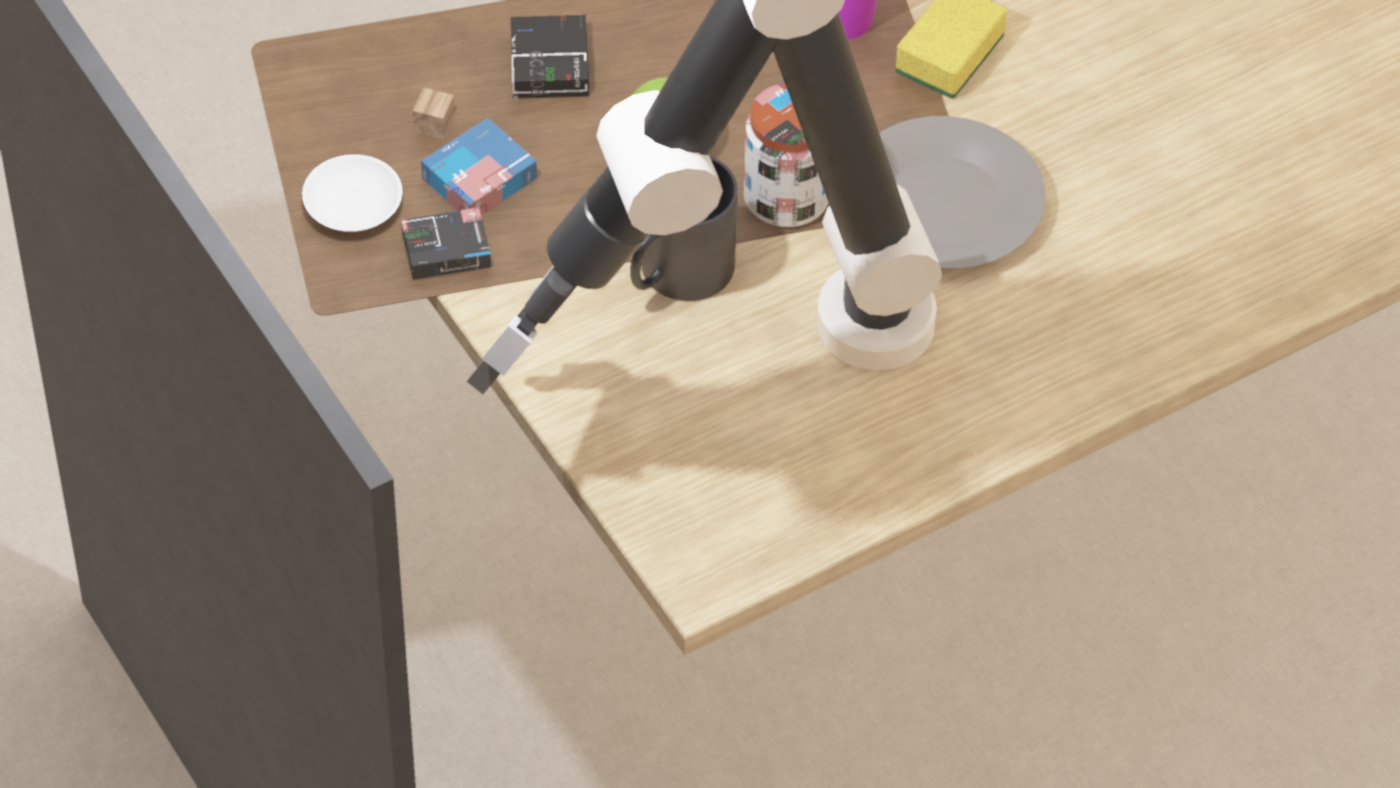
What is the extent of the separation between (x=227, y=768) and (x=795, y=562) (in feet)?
2.43

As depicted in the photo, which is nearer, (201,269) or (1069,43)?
(201,269)

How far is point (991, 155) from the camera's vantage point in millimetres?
3942

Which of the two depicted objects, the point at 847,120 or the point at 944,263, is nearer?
the point at 847,120

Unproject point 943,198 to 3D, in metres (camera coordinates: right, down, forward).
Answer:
(0.230, -0.185, 3.917)

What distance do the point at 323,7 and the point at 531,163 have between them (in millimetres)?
1111

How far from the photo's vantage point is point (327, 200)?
3.90 m

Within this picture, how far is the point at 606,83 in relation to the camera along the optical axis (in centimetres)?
400.4

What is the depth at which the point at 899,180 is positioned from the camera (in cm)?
393.0

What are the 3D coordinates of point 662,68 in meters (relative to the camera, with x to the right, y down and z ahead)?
(-0.036, -0.316, 4.017)

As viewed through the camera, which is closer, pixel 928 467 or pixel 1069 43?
pixel 928 467

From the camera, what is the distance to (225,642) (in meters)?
3.86

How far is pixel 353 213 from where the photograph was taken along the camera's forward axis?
12.776 ft

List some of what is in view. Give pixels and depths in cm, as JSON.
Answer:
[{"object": "plate", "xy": [966, 186], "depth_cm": 392.6}]

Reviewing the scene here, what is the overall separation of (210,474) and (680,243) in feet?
1.59

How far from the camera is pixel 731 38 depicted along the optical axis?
339.9 cm

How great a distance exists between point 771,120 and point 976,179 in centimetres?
23.3

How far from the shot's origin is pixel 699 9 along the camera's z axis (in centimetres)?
406.4
